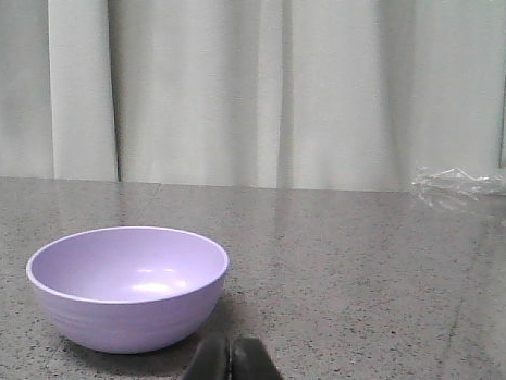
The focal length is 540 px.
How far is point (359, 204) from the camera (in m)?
0.727
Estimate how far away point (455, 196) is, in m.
0.767
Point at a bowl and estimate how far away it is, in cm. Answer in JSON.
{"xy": [120, 289], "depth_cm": 41.2}
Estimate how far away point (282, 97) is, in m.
0.771
